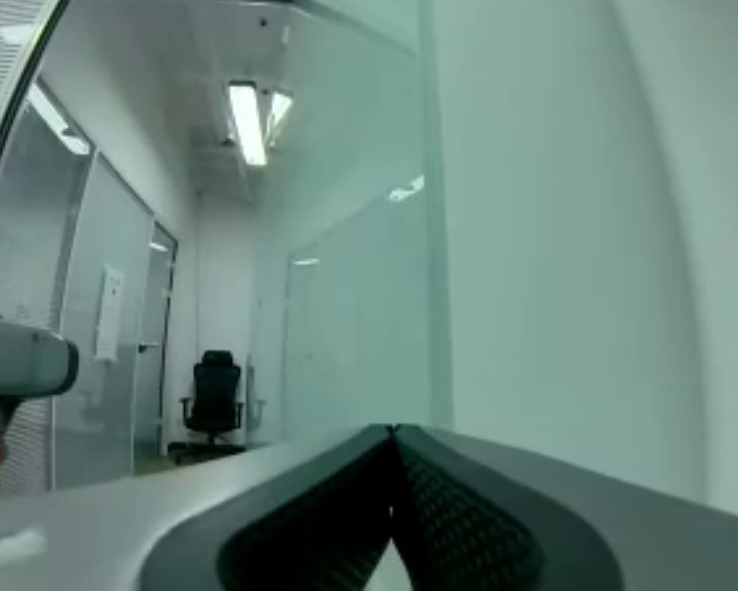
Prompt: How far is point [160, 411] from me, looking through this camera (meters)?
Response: 3.612 meters.

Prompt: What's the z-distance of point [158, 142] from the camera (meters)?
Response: 2.814 meters.

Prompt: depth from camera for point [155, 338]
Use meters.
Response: 3.413 meters.

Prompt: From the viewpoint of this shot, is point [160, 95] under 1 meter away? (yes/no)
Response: No.

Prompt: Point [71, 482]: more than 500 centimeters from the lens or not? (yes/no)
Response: No.

